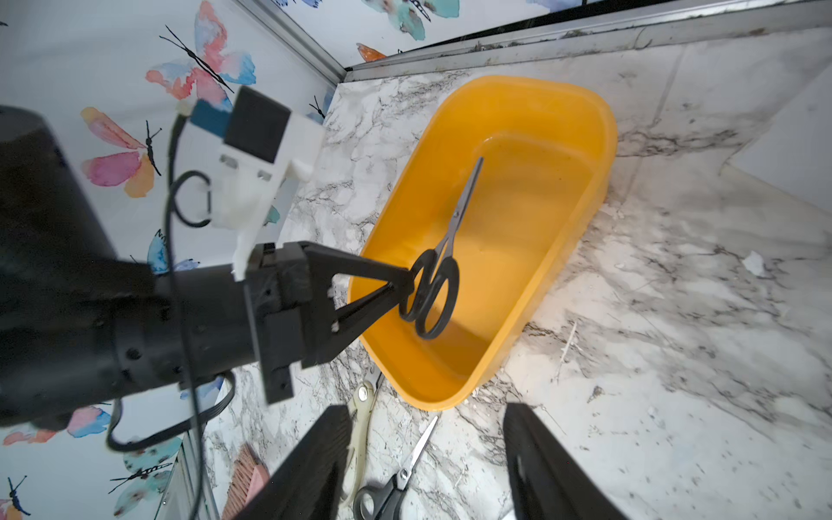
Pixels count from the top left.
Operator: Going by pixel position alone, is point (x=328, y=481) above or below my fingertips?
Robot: In the shot, point (x=328, y=481) is below the fingertips.
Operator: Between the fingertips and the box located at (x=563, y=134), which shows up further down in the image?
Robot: The fingertips are further down in the image.
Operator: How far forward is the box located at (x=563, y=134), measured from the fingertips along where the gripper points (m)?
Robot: It's 0.204 m.
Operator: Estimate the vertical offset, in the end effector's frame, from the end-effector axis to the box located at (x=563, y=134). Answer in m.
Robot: Move the gripper 0.065 m up.
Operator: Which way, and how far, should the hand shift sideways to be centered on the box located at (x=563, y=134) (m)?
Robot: Just about 0.122 m to the right.
